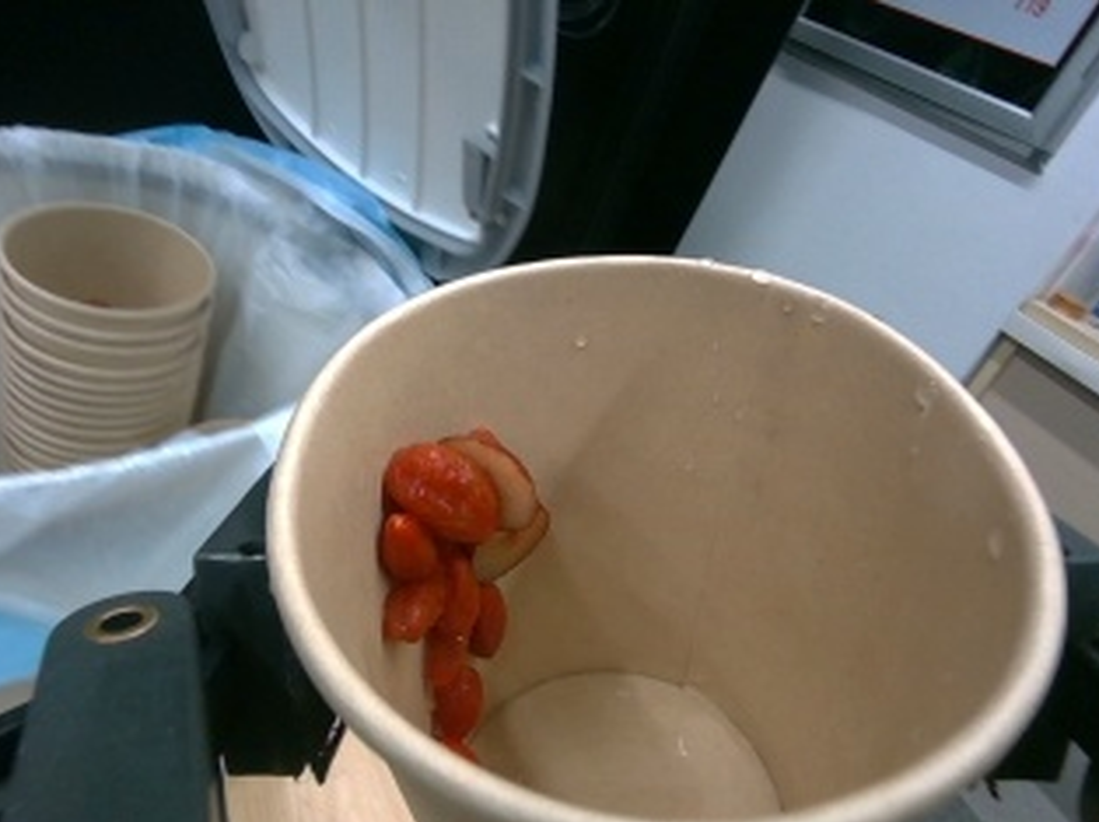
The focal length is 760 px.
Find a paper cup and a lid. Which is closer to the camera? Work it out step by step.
Paper cup: pixel (771, 669), depth ≈ 12.7 cm
Lid: pixel (400, 89), depth ≈ 26.0 cm
Depths: 12.7 < 26.0
Closer: paper cup
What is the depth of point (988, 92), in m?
1.262
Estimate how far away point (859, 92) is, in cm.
144.3
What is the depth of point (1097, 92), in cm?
114.0
